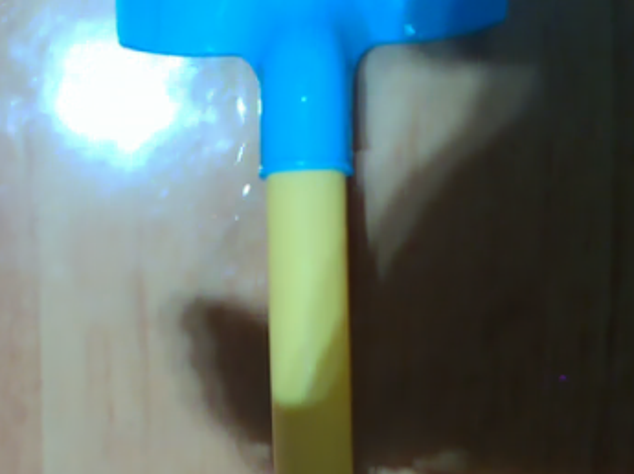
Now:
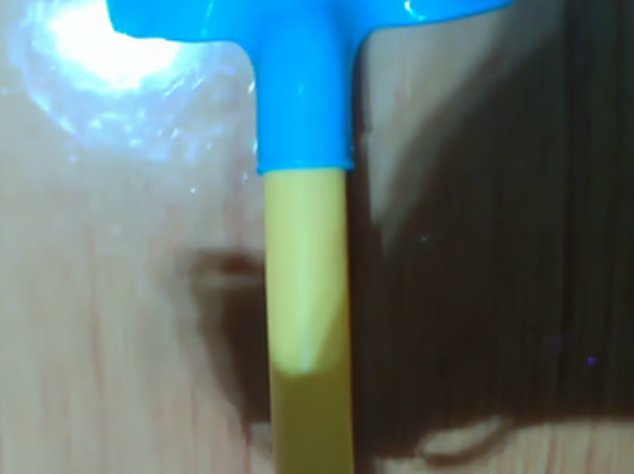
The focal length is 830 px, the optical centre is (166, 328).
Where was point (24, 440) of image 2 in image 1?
[65, 408]
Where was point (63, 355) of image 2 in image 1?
[108, 320]
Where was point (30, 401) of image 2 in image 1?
[72, 367]
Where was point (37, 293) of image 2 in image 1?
[84, 255]
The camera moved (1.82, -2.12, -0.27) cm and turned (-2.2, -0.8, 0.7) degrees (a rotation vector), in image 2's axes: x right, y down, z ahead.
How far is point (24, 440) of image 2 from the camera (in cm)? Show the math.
Same point in image 1: (65, 408)
Lens distortion: small
Corrected for the turn = (65, 408) rotated by (2.2, 0.8, -0.7) degrees = (78, 377)
Shift in y = 377 − 440 = -63 px
Pixels from centre = 377 − 328 = 49 px
Depth = (focal length × move down − pixels from centre × move ahead) / shift = (830 × (-2.12) − 49 × (-0.27)) / (-63) = (-1759.6 − (-13.23)) / (-63) = -1746.37 / (-63) = 27.7 cm
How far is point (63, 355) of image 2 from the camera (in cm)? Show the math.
Same point in image 1: (108, 320)
Lens distortion: small
Corrected for the turn = (108, 320) rotated by (2.2, 0.8, -0.7) degrees = (119, 289)
Shift in y = 289 − 355 = -66 px
Pixels from centre = 289 − 328 = -39 px
Depth = (focal length × move down − pixels from centre × move ahead) / shift = (830 × (-2.12) − (-39) × (-0.27)) / (-66) = (-1759.6 − 10.53) / (-66) = -1770.13 / (-66) = 26.8 cm
